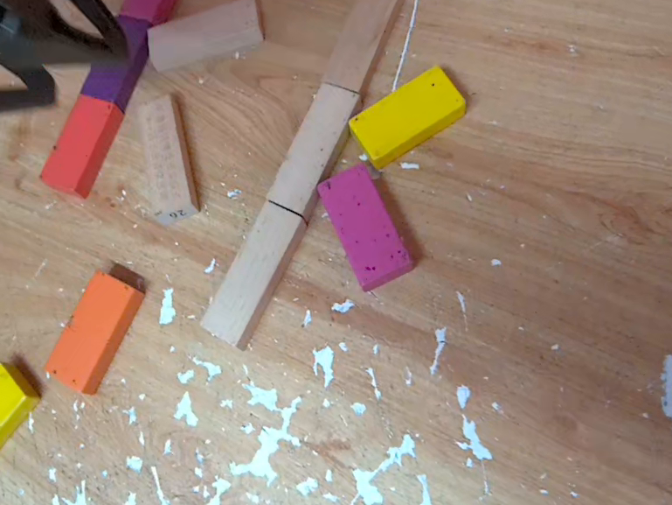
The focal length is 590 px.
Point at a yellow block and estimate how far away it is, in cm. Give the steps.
Pixel: (423, 107)
Edge pixels: (362, 146), (455, 86)
Size in pixels = √((455 − 362)² + (146 − 86)²) = 111 px
Actual size ≈ 6.0 cm
Distance from the camera = focal length × actual size ÷ size in pixels = 590 × 6.0 ÷ 111 = 31.9 cm
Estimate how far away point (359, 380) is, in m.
0.30
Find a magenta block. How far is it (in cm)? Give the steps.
Pixel: (365, 227)
Edge pixels: (338, 174), (390, 280)
Size in pixels = √((390 − 338)² + (280 − 174)²) = 118 px
Actual size ≈ 6.2 cm
Distance from the camera = focal length × actual size ÷ size in pixels = 590 × 6.2 ÷ 118 = 31.0 cm
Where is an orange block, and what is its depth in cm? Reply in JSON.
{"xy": [108, 304], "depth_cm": 33.9}
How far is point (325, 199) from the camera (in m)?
0.33
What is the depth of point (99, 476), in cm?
32.2
